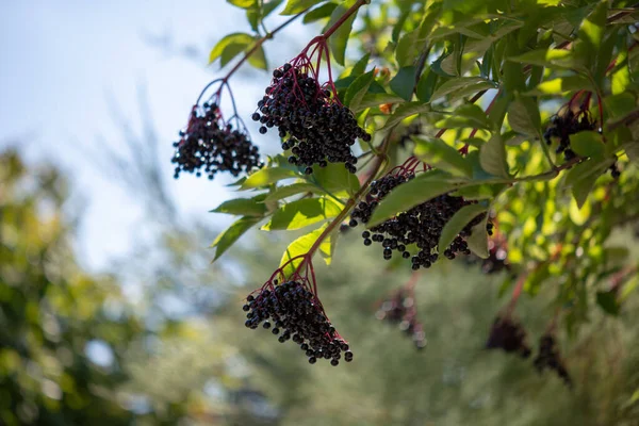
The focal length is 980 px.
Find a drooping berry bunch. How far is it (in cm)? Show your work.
Location: (413, 222)
Edge pixels: (360, 201), (491, 233)
Span in the image = √((491 - 360)² + (233 - 201)²) = 135 px
True span ≈ 10.6 cm
Depth = focal length × true span / span in the image = 980 × 10.6 / 135 = 76.9 cm
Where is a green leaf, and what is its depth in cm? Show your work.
Location: (414, 194)
Edge pixels: (366, 224), (471, 181)
Span in the image = √((471 - 366)² + (224 - 181)²) = 113 px
True span ≈ 7.8 cm
Depth = focal length × true span / span in the image = 980 × 7.8 / 113 = 67.6 cm
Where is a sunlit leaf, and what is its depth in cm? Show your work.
Location: (302, 214)
Edge pixels: (262, 227), (341, 206)
Span in the image = √((341 - 262)² + (227 - 206)²) = 82 px
True span ≈ 7.1 cm
Depth = focal length × true span / span in the image = 980 × 7.1 / 82 = 84.9 cm
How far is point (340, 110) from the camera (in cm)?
76.6
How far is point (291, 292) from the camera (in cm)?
78.0
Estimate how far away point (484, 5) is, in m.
0.717
